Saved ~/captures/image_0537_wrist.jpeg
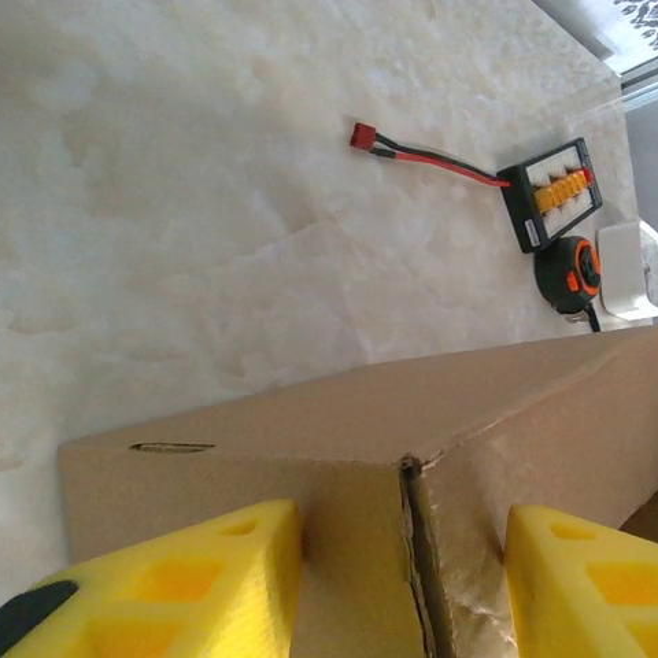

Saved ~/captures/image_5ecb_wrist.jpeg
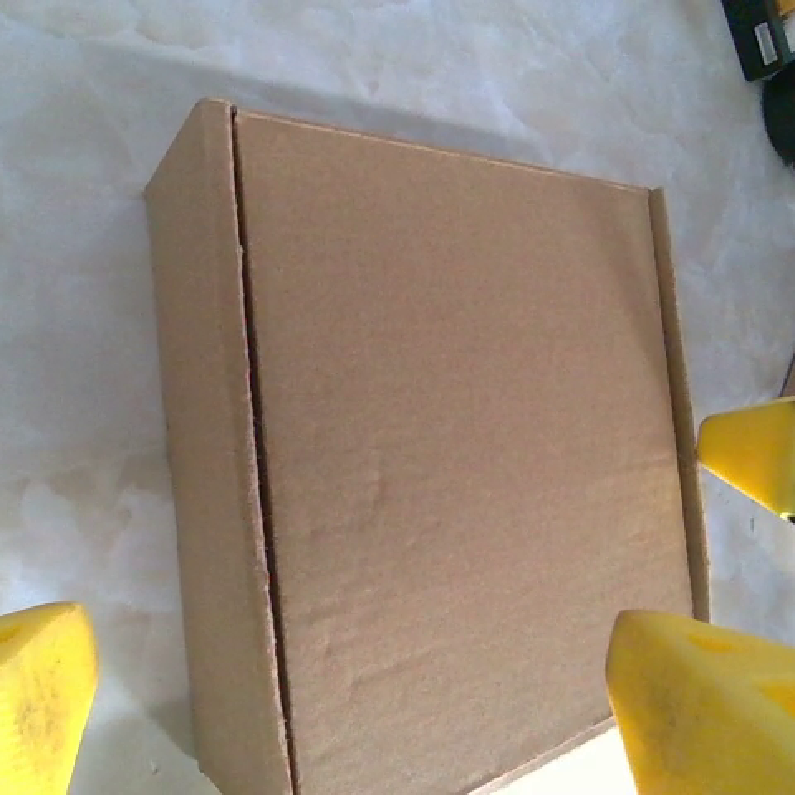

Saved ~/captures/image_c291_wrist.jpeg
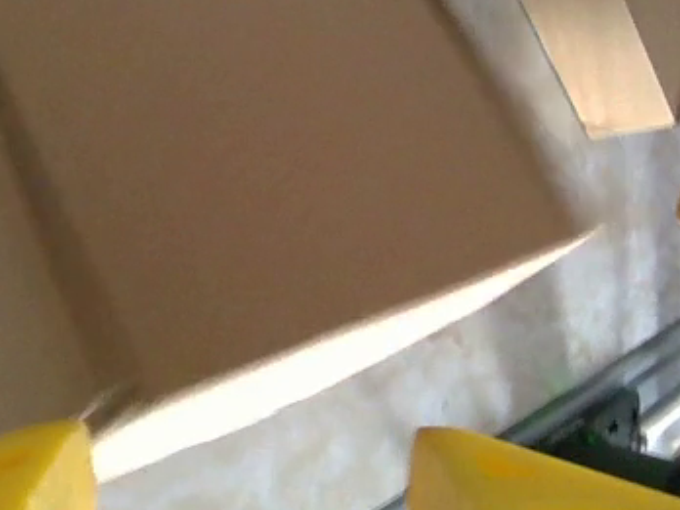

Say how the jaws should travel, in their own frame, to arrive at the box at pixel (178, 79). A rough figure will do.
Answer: 14mm to the left, then 26mm up, then 69mm forward
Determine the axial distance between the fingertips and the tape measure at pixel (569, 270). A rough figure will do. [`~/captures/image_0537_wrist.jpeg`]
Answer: About 324mm
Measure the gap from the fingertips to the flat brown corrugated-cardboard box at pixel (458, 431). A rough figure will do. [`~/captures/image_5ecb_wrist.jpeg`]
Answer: About 72mm
